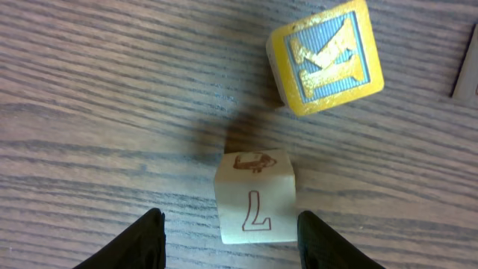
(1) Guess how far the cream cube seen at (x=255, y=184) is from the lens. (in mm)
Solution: approx. 90 mm
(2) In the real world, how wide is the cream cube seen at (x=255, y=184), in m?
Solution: approx. 0.030 m
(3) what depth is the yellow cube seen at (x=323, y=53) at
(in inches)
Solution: approx. 3.0 in
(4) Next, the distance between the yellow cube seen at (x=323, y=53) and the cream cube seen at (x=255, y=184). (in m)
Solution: approx. 0.050 m
